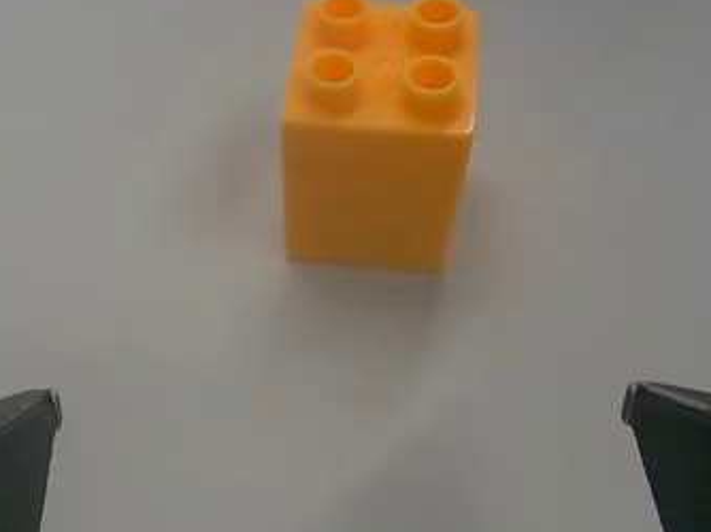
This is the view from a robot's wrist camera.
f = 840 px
3D distance between the surface at (384, 409) and the surface at (226, 305) ... 3.6 centimetres.
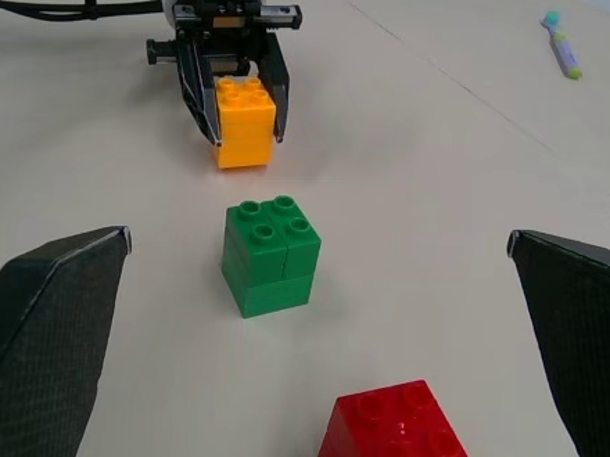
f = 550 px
3D distance between the surface at (169, 244) and the surface at (594, 150) ... 32.0 centimetres.
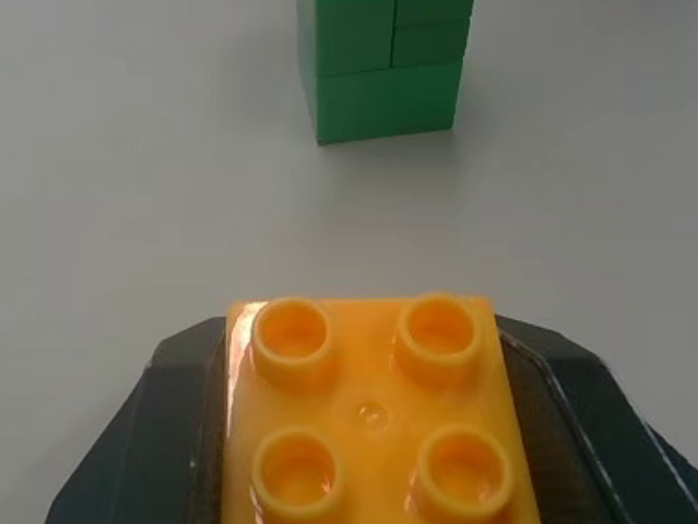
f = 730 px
3D distance between the surface at (491, 510) and the surface at (311, 517) ... 1.7 centimetres.
